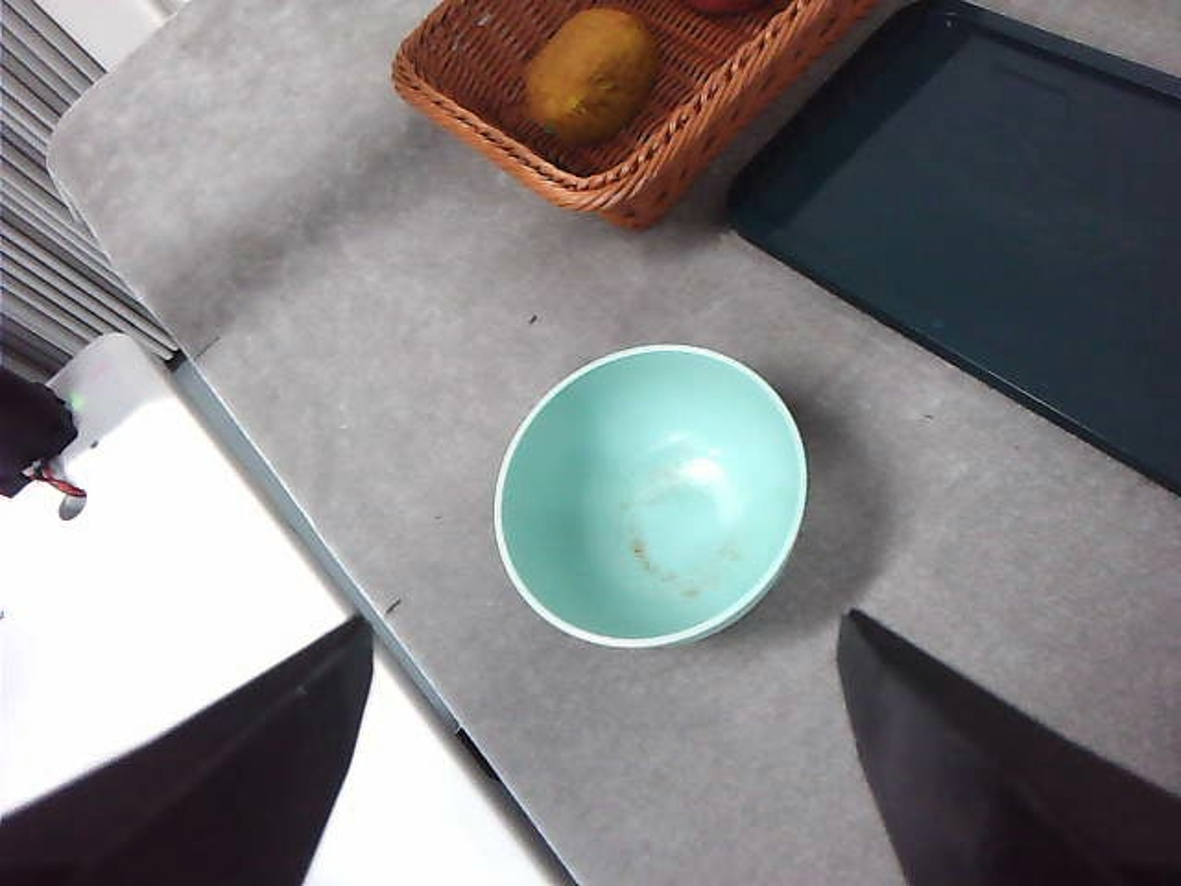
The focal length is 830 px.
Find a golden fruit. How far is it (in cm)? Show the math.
Location: (593, 72)
Edges: (553, 36), (633, 117)
Size in pixels = √((633 − 553)² + (117 − 36)²) = 114 px
True size ≈ 5.7 cm
Distance from the camera = focal length × true size / size in pixels = 830 × 5.7 / 114 = 41.5 cm
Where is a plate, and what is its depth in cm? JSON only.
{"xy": [978, 202], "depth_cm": 36.9}
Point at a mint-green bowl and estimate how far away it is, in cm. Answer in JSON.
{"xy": [652, 493], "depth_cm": 36.2}
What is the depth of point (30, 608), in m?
0.45
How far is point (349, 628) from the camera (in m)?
0.12
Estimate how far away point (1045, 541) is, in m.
0.31
